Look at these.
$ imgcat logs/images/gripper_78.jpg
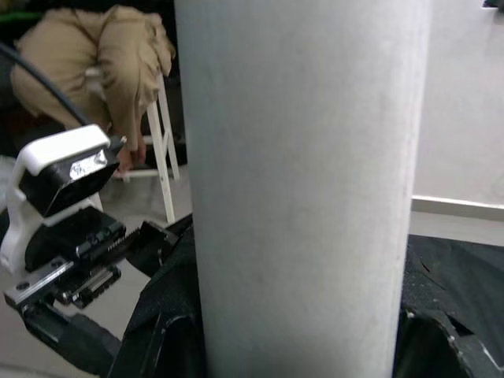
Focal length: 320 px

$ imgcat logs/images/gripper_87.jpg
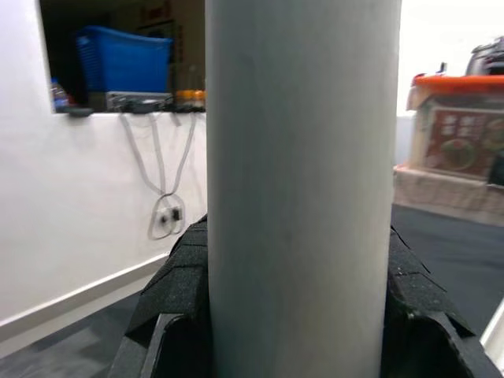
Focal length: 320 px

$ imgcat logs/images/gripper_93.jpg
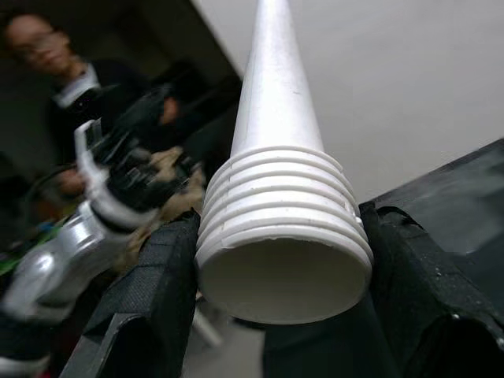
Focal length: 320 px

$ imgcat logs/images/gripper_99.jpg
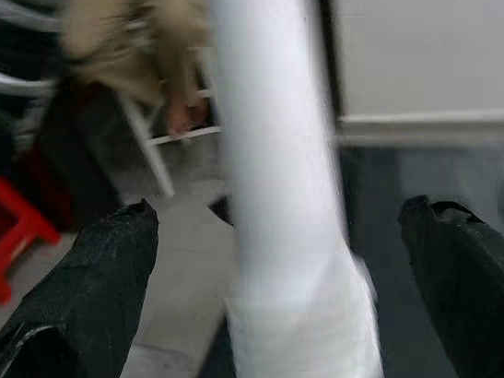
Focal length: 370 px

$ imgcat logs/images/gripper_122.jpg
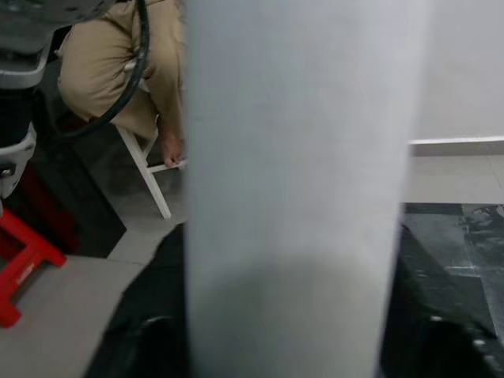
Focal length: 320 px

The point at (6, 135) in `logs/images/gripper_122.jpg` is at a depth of 0.230 m.
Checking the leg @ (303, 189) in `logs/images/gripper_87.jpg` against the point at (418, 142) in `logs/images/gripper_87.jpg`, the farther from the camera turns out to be the point at (418, 142) in `logs/images/gripper_87.jpg`.
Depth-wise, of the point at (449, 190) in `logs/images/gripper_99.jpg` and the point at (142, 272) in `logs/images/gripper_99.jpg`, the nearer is the point at (142, 272) in `logs/images/gripper_99.jpg`.
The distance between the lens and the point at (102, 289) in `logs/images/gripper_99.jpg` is 0.069 m.
